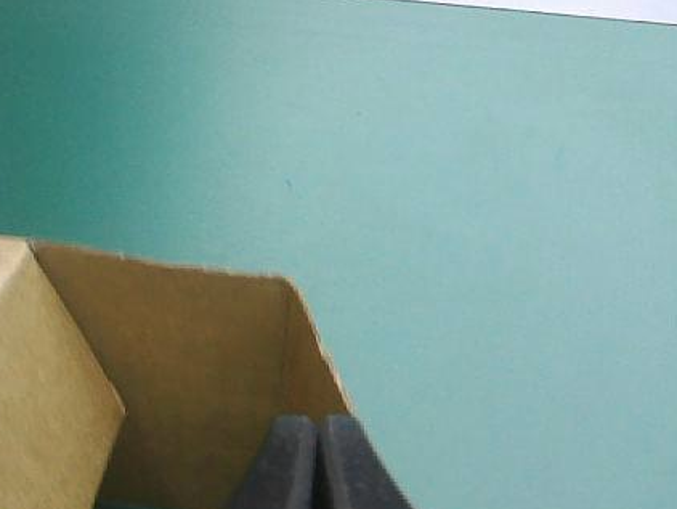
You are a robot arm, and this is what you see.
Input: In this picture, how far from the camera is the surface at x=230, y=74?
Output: 61.2 cm.
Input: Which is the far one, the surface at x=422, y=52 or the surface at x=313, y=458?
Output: The surface at x=422, y=52.
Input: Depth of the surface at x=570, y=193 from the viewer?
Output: 56.9 cm.
